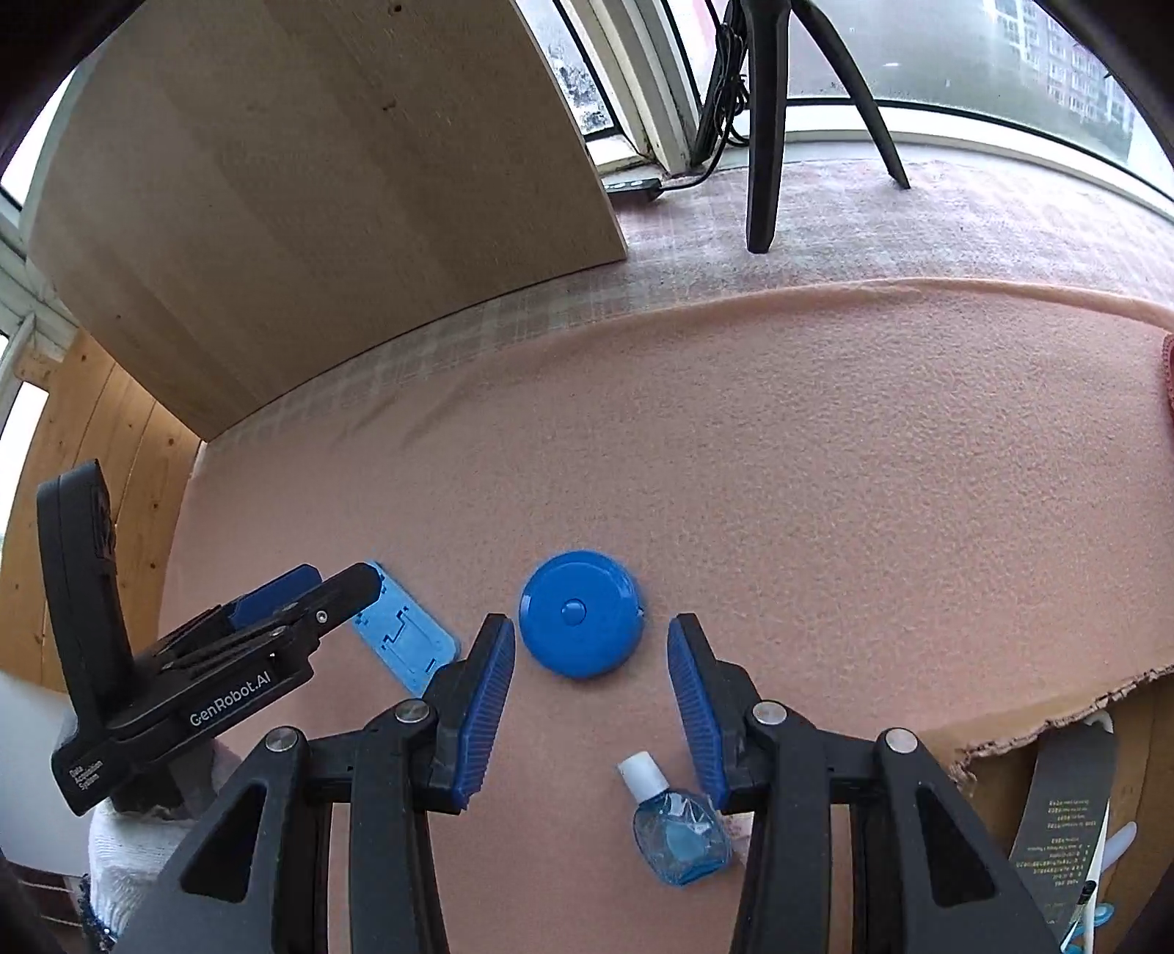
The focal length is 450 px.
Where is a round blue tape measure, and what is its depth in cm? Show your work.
Pixel: (580, 614)
Opposite edges: (581, 550), (581, 677)
Size in pixels = 677 - 550 = 127 px
Physical size ~ 4.9 cm
Distance from the camera = focal length * physical size / size in pixels = 450 * 4.9 / 127 = 17.4 cm
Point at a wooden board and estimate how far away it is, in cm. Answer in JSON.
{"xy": [275, 187], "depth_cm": 18.0}
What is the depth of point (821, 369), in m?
0.177
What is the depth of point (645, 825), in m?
0.134
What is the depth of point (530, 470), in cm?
21.4
